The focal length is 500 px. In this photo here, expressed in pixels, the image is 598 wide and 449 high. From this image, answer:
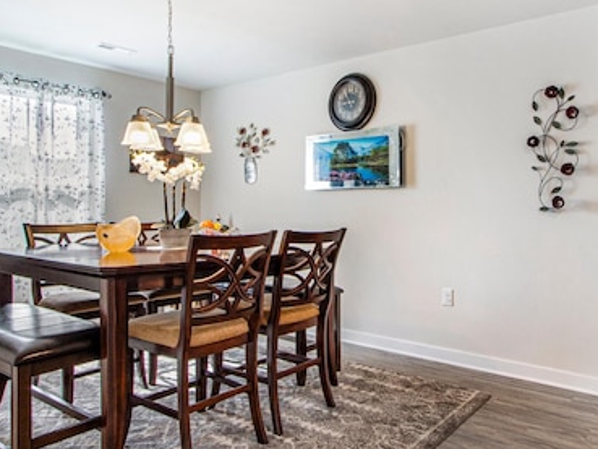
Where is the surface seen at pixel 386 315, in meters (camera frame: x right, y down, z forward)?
(0.71, 0.71, 3.92)

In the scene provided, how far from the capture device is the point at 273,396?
2.49 meters

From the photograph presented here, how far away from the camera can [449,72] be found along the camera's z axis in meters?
3.44

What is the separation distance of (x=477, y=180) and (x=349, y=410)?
5.66 feet

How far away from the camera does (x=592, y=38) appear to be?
2.74 metres

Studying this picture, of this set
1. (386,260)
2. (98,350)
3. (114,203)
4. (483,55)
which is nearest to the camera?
(98,350)

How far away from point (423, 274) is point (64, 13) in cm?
302

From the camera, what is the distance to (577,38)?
9.18 feet

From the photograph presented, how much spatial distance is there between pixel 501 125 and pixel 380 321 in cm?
179

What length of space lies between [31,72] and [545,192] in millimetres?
4112

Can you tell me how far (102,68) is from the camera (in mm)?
4756

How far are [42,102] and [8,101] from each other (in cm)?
23

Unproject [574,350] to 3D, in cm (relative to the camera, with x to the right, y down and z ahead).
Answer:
(171, 78, 292)

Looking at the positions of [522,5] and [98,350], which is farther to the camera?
[522,5]

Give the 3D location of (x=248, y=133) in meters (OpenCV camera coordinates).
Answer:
(-0.47, -0.90, 4.96)

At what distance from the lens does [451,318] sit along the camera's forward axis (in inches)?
138

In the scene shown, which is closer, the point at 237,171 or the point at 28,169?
the point at 28,169

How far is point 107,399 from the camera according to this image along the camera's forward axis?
6.93 feet

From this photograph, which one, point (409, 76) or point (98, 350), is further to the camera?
point (409, 76)

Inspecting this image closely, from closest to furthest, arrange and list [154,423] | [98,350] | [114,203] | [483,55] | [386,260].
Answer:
[98,350]
[154,423]
[483,55]
[386,260]
[114,203]

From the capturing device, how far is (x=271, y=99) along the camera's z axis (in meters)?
4.73

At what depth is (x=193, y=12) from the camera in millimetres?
3230

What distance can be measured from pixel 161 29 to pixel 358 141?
1661mm
